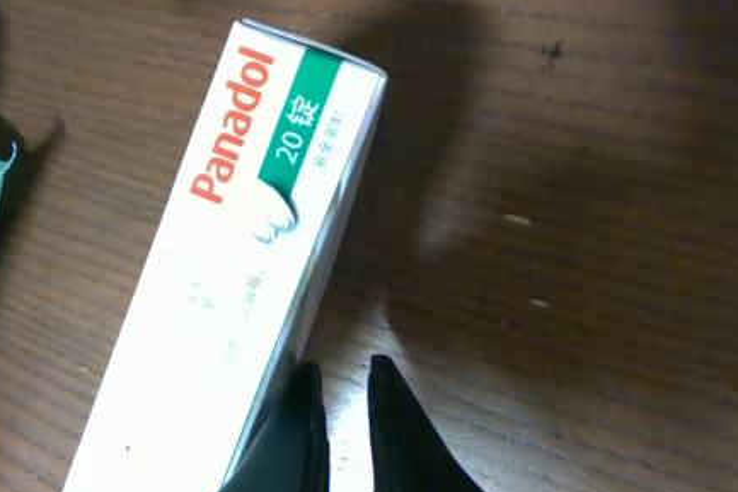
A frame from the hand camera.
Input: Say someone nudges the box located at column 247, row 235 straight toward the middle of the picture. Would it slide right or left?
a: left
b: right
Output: b: right
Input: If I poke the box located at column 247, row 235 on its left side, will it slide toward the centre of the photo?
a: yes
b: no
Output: a: yes
